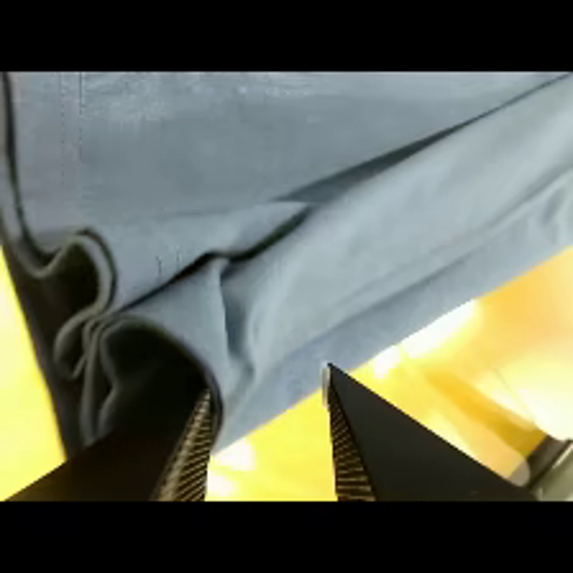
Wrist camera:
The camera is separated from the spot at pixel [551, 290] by four hundred eighty-six millimetres.
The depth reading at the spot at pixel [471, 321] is four hundred sixteen millimetres.
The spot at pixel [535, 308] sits four hundred seventy-seven millimetres from the camera.
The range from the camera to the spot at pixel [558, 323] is five hundred thirteen millimetres.
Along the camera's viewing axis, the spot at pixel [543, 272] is four hundred sixty-nine millimetres out.
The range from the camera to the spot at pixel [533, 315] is four hundred seventy-seven millimetres.
